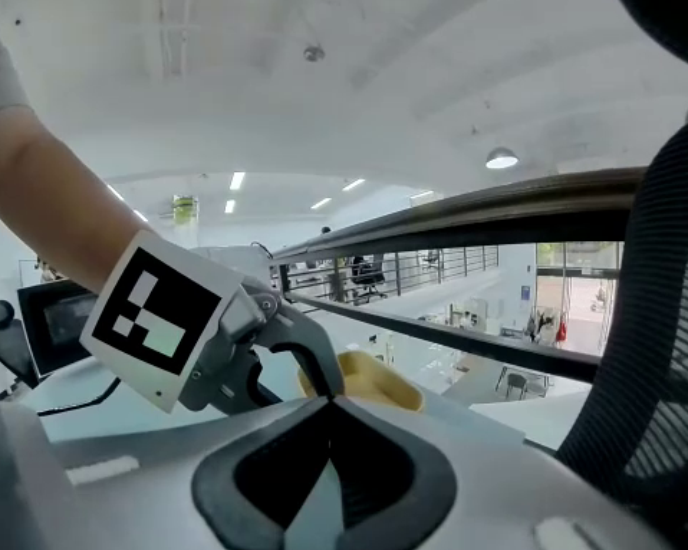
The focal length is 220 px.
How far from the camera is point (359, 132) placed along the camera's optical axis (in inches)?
128.83

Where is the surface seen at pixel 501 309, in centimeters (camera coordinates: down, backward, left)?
(99.2, -590.1, -490.1)

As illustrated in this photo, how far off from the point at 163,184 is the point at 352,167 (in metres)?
4.481

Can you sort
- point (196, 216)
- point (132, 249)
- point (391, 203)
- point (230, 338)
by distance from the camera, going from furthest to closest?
point (391, 203), point (196, 216), point (230, 338), point (132, 249)

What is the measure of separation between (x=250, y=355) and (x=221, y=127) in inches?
121.49

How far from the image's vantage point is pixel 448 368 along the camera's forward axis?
206.11 inches

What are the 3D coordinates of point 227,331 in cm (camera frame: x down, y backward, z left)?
(3.3, -11.6, 6.9)

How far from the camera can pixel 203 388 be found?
0.121 metres

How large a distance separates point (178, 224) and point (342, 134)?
130.90 inches

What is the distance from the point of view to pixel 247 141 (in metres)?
2.370

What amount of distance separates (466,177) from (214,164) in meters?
5.565

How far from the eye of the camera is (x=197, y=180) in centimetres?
435.0

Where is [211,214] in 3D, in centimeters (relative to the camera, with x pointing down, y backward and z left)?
(-181.6, -564.2, 381.9)

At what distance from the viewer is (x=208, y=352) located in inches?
4.63

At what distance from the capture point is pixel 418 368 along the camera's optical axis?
15.645ft

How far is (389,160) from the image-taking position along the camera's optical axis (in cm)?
369.9

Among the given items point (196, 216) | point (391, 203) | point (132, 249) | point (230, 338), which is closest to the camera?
point (132, 249)

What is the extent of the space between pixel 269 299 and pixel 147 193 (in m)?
6.425

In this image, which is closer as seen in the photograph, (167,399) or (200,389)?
(167,399)

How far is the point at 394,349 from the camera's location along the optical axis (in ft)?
14.391

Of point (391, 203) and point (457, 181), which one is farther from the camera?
point (391, 203)

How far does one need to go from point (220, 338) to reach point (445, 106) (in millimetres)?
4893

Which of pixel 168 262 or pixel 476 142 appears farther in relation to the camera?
pixel 476 142
